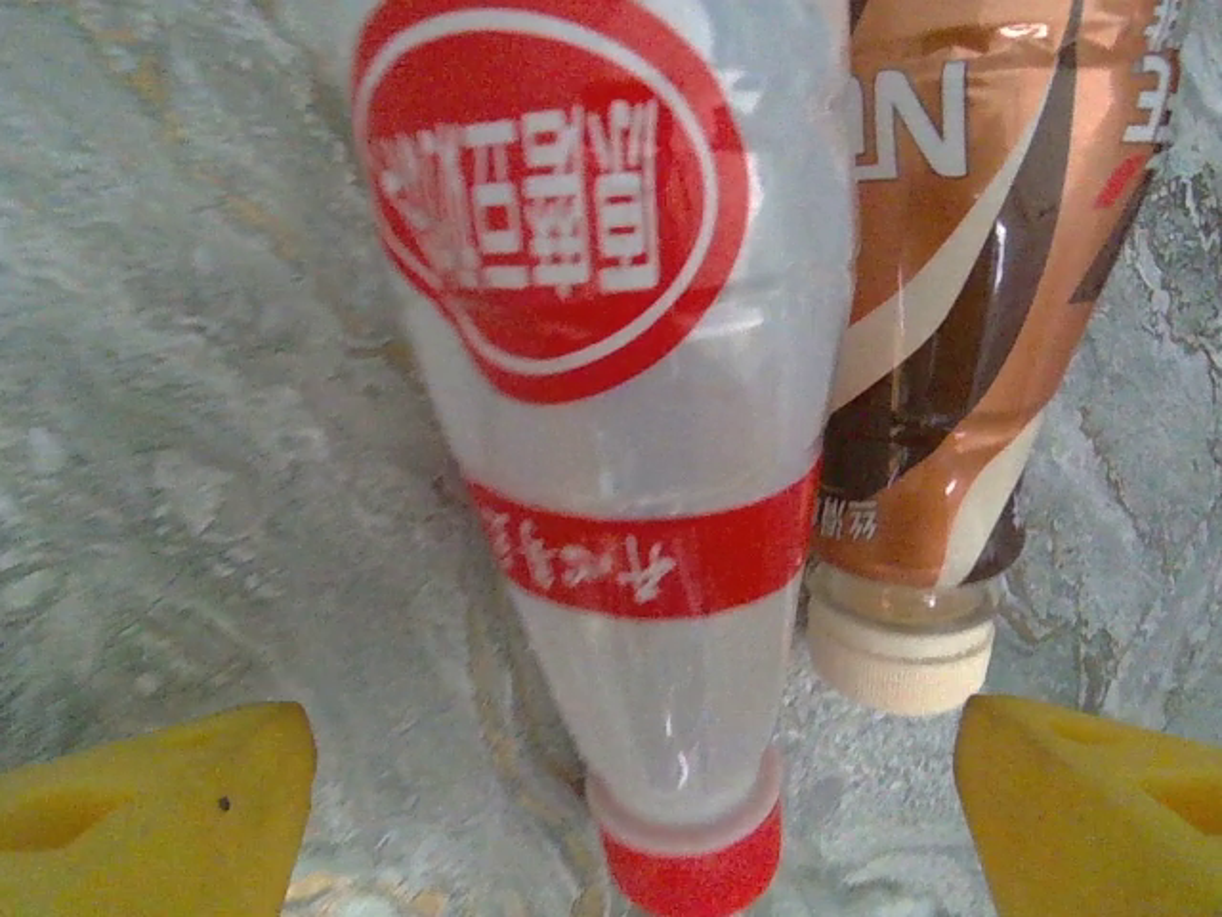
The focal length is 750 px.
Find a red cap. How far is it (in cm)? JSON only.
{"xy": [694, 870], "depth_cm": 10.8}
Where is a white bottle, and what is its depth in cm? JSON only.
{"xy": [613, 186], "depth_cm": 6.2}
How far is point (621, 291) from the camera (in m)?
0.065
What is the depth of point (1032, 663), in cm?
19.4
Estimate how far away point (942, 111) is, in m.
0.086
